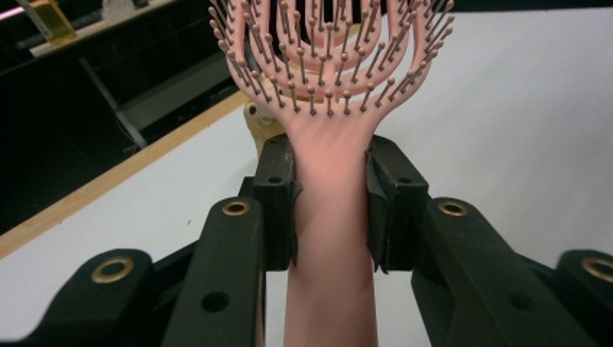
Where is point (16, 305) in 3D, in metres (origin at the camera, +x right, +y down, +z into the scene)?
(-0.242, 0.112, 0.262)

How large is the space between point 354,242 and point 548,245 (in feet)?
0.522

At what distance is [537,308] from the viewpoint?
4.9cm

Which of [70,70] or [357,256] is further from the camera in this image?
[70,70]

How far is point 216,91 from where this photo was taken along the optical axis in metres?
1.799

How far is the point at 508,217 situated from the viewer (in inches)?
8.06

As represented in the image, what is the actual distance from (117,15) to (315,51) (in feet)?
4.107

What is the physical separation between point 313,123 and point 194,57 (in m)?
1.774

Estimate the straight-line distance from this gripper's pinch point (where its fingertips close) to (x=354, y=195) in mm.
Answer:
18

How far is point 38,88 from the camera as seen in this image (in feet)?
4.135

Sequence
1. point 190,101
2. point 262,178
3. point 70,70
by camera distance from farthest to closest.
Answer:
point 190,101
point 70,70
point 262,178

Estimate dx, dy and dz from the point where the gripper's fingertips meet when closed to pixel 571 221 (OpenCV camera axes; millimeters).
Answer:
(153, 24, 78)

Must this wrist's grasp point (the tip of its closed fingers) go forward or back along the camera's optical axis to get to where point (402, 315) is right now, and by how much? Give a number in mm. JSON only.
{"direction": "forward", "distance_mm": 63}

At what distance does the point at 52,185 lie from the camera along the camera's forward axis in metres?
1.434

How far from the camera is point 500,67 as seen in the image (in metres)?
0.344

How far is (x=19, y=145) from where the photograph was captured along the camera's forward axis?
1315 millimetres

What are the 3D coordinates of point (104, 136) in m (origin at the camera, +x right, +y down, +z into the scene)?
(-0.935, -0.169, 1.453)

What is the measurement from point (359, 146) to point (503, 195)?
17.2 centimetres

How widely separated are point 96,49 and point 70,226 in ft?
2.552

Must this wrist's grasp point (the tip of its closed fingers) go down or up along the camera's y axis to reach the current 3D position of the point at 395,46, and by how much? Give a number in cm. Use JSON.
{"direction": "up", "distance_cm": 4.5}

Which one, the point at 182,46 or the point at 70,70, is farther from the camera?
the point at 182,46

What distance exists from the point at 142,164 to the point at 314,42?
0.398 m

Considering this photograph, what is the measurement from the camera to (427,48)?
0.097 meters

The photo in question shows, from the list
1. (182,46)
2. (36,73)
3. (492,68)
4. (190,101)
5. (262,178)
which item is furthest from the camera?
(190,101)

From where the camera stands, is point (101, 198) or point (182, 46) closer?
point (101, 198)

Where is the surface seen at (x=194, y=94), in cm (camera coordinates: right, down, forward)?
(-60.1, -42.5, 170.1)

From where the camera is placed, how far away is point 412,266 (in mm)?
85
